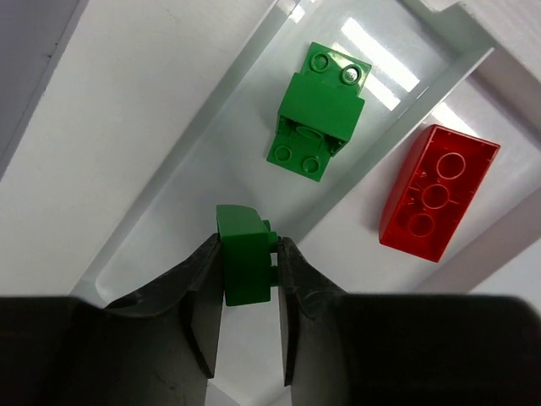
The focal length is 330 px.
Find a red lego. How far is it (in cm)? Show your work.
Location: (445, 165)
Edge pixels: (403, 250), (462, 133)
Apparent size = sqrt((462 - 403)^2 + (250 - 133)^2) = 131 px
Physical size ≈ 6.3 cm
Depth = focal length * physical size / apparent size = 330 * 6.3 / 131 = 15.9 cm
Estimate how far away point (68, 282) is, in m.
0.240
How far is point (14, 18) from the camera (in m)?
0.197
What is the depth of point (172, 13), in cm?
17.4
